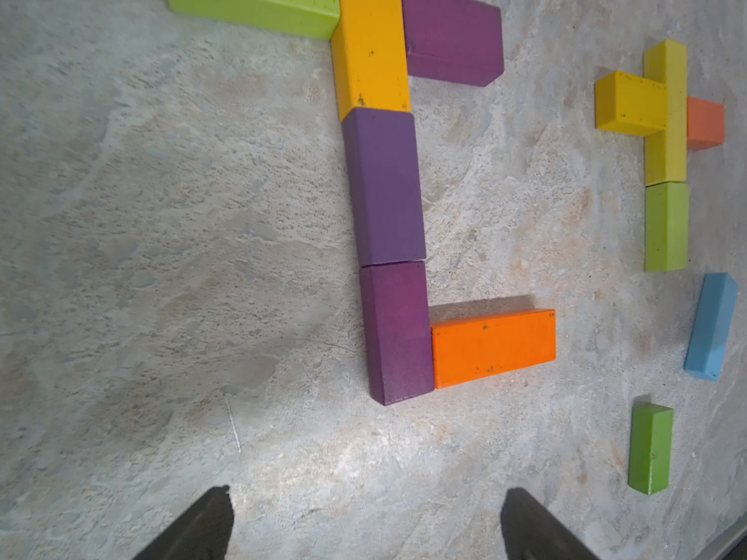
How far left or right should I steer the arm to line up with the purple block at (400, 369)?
Right by 0.5 inches.

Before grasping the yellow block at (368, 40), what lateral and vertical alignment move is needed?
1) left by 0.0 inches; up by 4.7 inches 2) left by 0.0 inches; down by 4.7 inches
1)

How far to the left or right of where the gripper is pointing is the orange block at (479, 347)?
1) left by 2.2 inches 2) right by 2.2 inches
2)

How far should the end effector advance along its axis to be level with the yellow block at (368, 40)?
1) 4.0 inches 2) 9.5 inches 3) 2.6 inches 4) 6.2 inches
1)

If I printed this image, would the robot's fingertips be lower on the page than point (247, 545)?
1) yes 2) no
2)

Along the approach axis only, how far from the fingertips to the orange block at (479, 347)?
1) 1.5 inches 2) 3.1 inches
2)

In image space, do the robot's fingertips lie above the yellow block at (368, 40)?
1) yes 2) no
2)

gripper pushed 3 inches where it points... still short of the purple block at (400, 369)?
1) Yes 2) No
2)

